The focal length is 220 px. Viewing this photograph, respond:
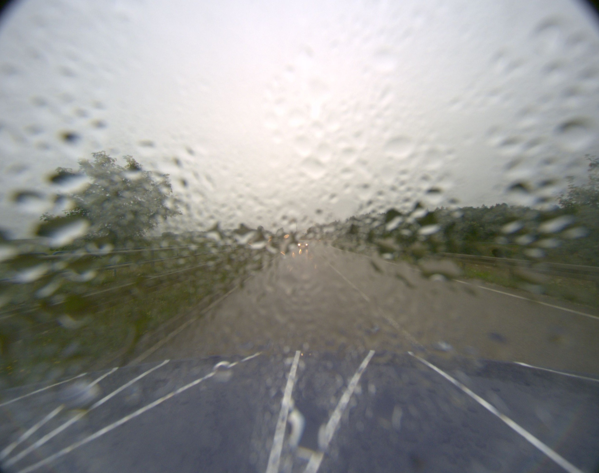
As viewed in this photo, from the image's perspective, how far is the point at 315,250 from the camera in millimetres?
29819

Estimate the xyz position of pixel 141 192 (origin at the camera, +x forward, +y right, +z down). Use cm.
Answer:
(1098, -781, -218)

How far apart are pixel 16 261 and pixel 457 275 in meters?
13.1

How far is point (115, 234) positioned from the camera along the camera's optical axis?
11.0m

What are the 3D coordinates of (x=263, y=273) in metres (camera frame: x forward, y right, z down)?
(10.74, -1.73, 1.83)

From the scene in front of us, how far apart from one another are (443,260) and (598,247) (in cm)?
407

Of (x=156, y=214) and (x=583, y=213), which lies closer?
(x=583, y=213)

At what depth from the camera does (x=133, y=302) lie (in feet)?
13.0

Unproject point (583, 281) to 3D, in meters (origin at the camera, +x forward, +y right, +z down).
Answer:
(4.66, 6.12, 0.97)

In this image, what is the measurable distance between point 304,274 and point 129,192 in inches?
384

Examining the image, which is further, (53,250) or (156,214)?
(156,214)

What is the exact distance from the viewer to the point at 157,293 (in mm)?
4593

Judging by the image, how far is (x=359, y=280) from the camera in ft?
27.3

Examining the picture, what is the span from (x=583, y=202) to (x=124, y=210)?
62.8 feet

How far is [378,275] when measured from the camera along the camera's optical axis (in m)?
9.40

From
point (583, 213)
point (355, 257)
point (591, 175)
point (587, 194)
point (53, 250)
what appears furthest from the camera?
point (355, 257)

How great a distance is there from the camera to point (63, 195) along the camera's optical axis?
10.2 meters

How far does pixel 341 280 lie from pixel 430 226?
1621cm

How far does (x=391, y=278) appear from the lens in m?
8.51

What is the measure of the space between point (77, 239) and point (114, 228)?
152 cm

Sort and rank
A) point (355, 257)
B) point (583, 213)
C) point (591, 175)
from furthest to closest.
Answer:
point (355, 257)
point (591, 175)
point (583, 213)

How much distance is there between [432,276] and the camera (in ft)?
28.0

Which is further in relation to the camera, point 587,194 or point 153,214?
point 153,214
